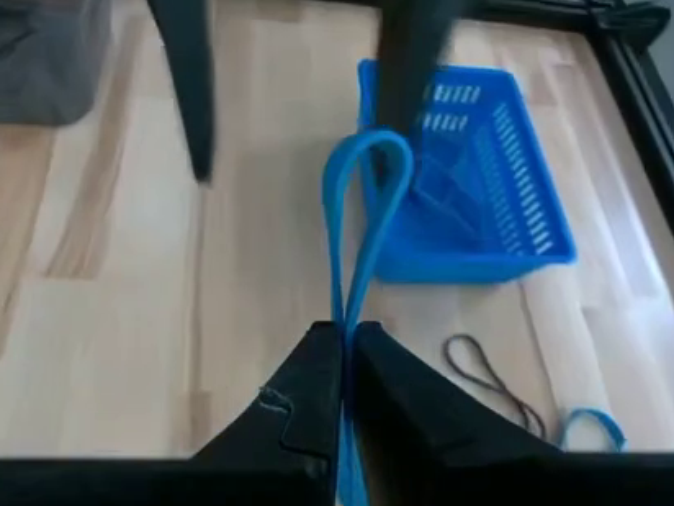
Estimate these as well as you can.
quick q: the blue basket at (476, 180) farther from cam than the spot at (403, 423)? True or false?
true
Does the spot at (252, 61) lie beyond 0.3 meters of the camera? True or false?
true
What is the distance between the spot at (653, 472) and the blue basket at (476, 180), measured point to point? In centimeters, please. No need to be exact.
Straight line: 37 centimeters.
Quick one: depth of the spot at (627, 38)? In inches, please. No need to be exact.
Estimated at 20 inches.
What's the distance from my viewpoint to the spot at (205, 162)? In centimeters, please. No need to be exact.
Approximately 12 centimeters.
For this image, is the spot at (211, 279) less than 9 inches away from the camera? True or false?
false
